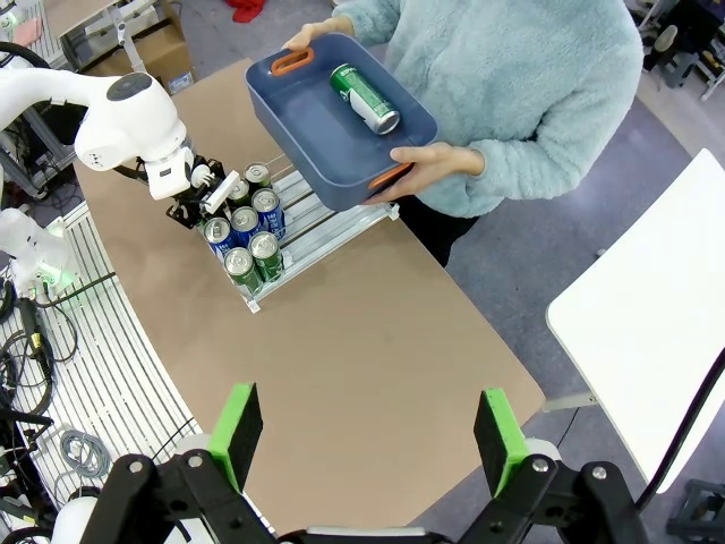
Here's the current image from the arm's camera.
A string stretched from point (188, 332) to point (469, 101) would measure 706mm.
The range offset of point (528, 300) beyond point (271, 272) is 1051mm.
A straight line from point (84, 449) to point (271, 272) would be 671mm long.
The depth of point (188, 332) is 780mm.
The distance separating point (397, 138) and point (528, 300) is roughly 1365mm.
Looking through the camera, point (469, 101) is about 666mm away.
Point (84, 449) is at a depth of 782mm.
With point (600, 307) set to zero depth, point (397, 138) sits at -141mm.
